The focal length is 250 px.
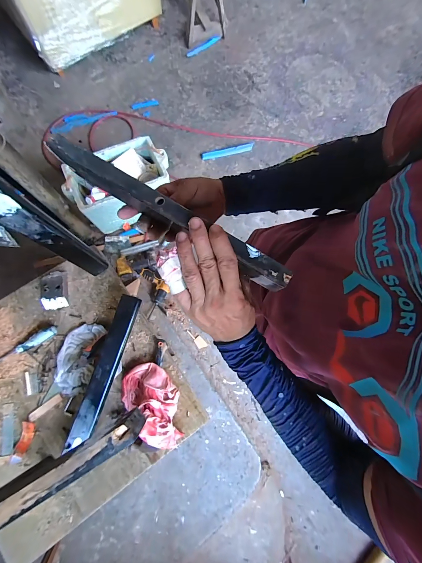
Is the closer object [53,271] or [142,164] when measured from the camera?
[53,271]

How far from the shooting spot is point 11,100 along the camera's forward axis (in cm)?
151.0

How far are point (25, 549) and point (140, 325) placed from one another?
1.747 feet

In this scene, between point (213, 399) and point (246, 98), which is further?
point (246, 98)

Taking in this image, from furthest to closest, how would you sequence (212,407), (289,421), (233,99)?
(233,99), (212,407), (289,421)

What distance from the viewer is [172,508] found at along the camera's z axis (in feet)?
3.424

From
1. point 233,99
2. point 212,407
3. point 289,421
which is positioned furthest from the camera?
point 233,99

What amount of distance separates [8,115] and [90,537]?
2076mm

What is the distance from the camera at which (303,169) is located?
0.376 metres

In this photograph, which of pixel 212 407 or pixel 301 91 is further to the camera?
pixel 301 91

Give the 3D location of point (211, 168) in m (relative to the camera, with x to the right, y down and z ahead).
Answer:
(0.001, -0.645, 1.420)

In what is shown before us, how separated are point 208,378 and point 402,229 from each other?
3.672ft

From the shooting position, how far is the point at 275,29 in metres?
1.630

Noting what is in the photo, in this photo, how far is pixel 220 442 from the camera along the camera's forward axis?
1099 millimetres

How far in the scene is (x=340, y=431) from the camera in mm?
329

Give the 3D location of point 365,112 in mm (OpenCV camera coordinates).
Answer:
(963, -1055, 1555)

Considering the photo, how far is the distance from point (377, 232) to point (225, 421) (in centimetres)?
114.0

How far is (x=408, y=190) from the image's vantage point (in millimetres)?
191

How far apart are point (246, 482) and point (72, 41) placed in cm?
246.3

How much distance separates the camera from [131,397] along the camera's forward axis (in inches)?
25.31

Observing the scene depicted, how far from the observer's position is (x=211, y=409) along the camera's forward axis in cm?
113.0

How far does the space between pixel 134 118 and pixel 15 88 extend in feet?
2.575

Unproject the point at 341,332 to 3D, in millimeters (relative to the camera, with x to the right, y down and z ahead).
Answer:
(139, 55, 267)
